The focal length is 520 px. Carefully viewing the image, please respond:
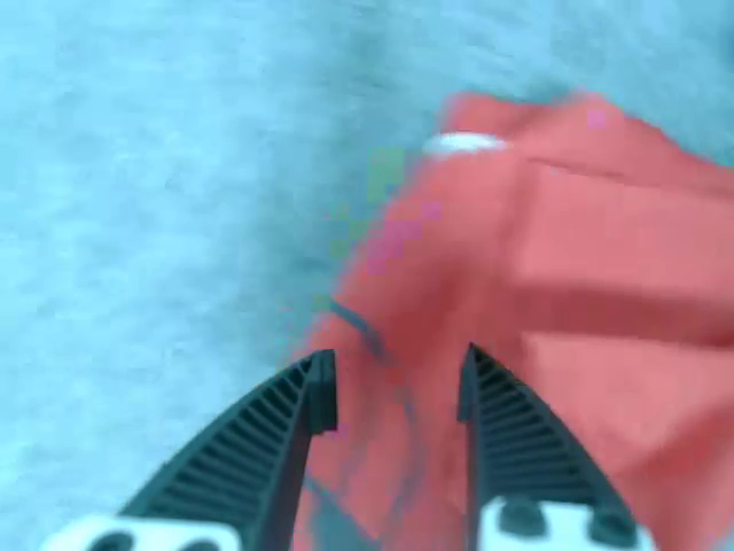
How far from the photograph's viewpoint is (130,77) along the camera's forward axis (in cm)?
21.2

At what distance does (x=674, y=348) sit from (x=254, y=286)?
0.14 m

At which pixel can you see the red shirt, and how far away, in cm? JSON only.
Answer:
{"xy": [574, 254], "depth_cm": 15.8}

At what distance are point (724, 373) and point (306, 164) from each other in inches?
5.89

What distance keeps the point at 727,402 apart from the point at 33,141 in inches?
10.55

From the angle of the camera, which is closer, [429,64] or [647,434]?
[647,434]

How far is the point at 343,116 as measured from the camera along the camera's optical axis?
19.2cm

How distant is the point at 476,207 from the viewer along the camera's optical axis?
0.17 m

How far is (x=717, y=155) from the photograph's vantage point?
16.6cm

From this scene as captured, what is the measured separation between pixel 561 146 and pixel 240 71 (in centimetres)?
12.4

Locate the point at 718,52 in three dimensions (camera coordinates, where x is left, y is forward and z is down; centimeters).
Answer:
(-11.6, 16.9, -7.4)

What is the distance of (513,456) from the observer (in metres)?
0.09

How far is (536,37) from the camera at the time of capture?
0.594ft

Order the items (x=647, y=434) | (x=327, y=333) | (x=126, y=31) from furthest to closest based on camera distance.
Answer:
(x=126, y=31), (x=327, y=333), (x=647, y=434)

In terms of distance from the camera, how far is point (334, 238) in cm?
18.8

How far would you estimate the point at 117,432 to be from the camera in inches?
7.68

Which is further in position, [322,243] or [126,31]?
[126,31]

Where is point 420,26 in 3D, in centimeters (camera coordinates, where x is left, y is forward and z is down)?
(-2.0, 19.0, -9.1)
